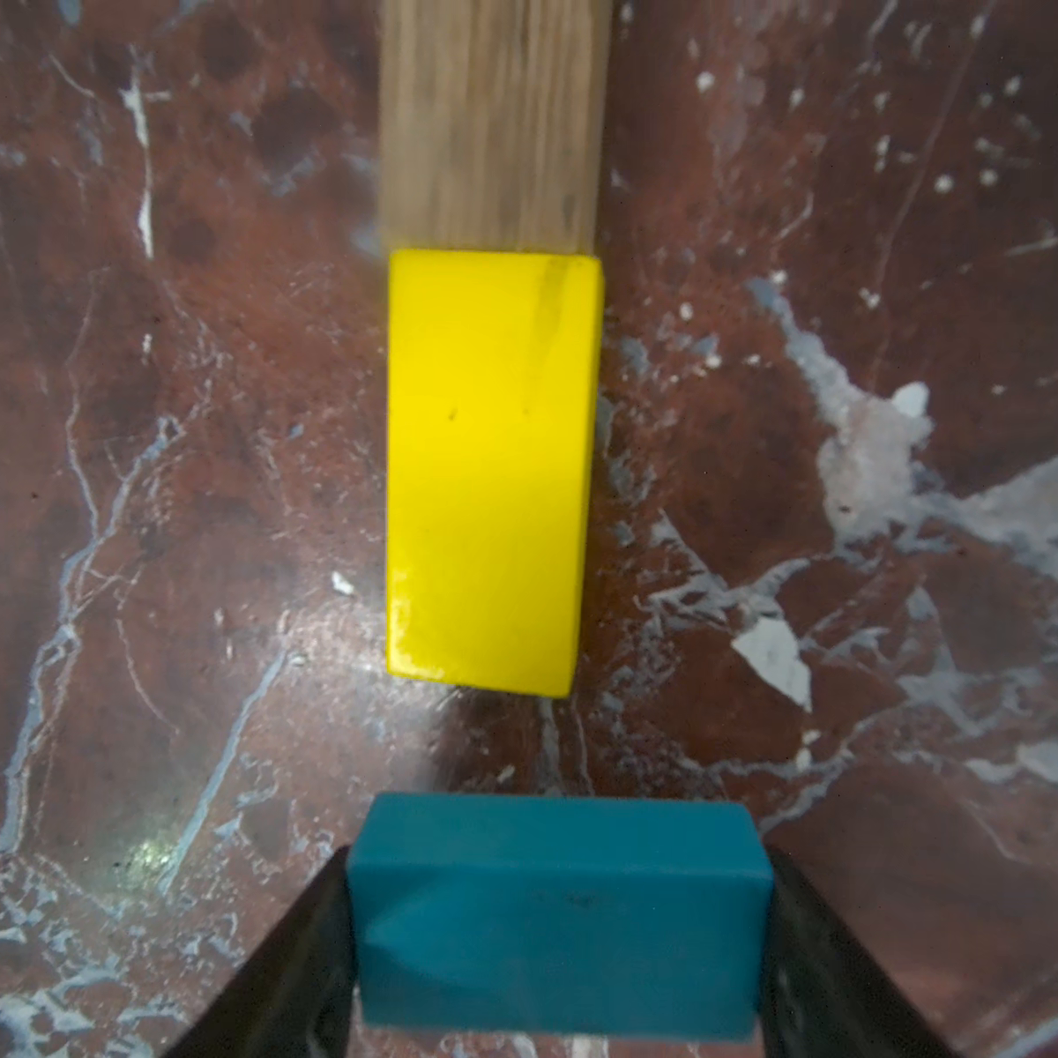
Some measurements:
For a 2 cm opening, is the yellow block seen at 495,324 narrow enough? no
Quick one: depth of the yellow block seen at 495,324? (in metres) About 0.084 m.
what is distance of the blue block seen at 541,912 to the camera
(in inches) That's 3.3 in.
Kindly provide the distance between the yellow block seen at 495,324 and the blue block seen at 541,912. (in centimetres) Somewhere around 7.8 cm.
